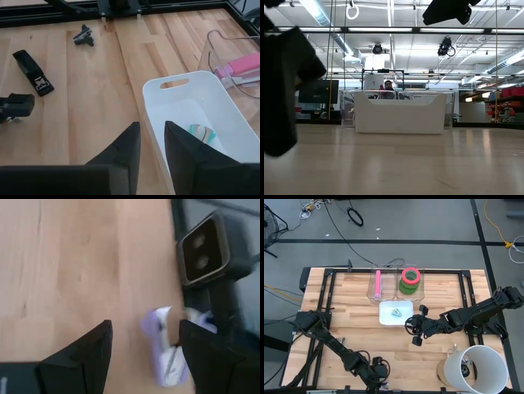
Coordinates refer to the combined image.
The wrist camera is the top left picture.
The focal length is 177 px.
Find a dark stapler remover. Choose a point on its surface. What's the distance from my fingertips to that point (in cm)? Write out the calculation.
Where the fingertips would meet: at (154, 128), depth ≈ 10.9 cm
Dark stapler remover: at (83, 35), depth ≈ 44.6 cm
Forward = object depth - fingertip depth = 44.6 - 10.9 = 33.7 cm
Right of the fingertips ≈ -14.7 cm
Down from the fingertips ≈ -18.0 cm
Straight-line distance = √(forward² + right² + down²) = √(33.7² + (-14.7)² + (-18.0)²) = 40.9 cm
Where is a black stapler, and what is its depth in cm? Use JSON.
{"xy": [33, 78], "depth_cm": 33.8}
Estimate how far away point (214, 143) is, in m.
0.323
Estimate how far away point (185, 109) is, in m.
0.360
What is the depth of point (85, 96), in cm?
37.0
